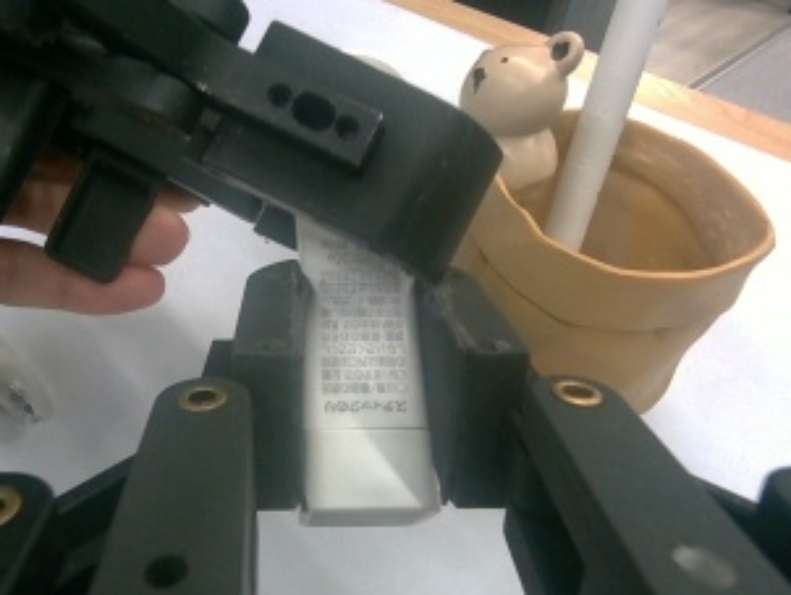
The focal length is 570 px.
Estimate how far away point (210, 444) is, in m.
0.063
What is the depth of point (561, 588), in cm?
6.5
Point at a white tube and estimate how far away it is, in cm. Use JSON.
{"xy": [362, 394], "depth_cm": 8.3}
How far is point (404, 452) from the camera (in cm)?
8.0
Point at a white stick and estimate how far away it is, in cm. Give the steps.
Position in the image: (606, 106)
Edge pixels: (582, 113), (621, 127)
Span in the image = √((621 - 582)² + (127 - 113)²) = 41 px
Real span ≈ 1.1 cm
Distance from the camera = focal length · real span / span in the image = 570 · 1.1 / 41 = 15.3 cm
